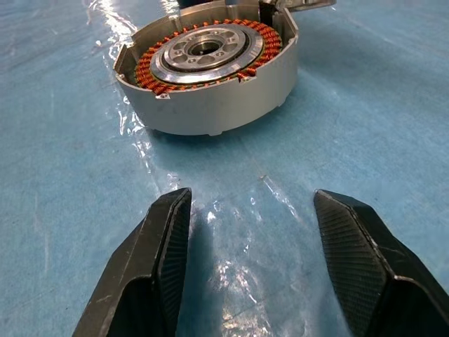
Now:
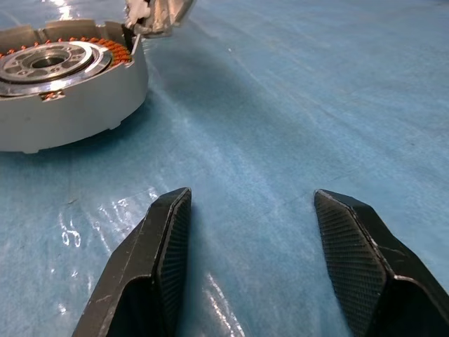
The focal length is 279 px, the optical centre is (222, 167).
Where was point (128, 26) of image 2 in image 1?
[267, 1]
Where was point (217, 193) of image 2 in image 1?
[405, 159]
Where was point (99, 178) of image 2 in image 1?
[277, 154]
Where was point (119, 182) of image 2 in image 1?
[299, 156]
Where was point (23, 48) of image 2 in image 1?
[167, 38]
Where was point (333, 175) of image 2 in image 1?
out of view
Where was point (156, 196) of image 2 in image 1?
[343, 166]
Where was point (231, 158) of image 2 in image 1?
[402, 124]
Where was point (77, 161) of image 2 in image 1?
[247, 139]
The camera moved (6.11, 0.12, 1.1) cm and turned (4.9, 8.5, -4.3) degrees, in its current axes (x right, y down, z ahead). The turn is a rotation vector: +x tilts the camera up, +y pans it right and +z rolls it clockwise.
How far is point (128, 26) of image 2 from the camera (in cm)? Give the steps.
In image 1: (267, 1)
Lens distortion: small
With the camera's turn undone = (267, 1) rotated by (-4.9, -8.5, 4.3) degrees = (235, 36)
Parallax in x = 235 − 128 = 107 px
Pixels from centre = 235 − 222 = 13 px
Depth = (focal length × move right − pixels from centre × move ahead) ÷ parallax = (279 × 6.11 − 13 × 1.1) ÷ 107 = (1704.69 − 14.3) ÷ 107 = 1690.39 ÷ 107 = 15.8 cm
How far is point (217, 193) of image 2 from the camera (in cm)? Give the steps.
In image 1: (405, 159)
Lens distortion: small
With the camera's turn undone = (405, 159) rotated by (-4.9, -8.5, 4.3) degrees = (350, 194)
Parallax in x = 350 − 217 = 133 px
Pixels from centre = 350 − 222 = 128 px
Depth = (focal length × move right − pixels from centre × move ahead) ÷ parallax = (279 × 6.11 − 128 × 1.1) ÷ 133 = (1704.69 − 140.8) ÷ 133 = 1563.89 ÷ 133 = 11.8 cm
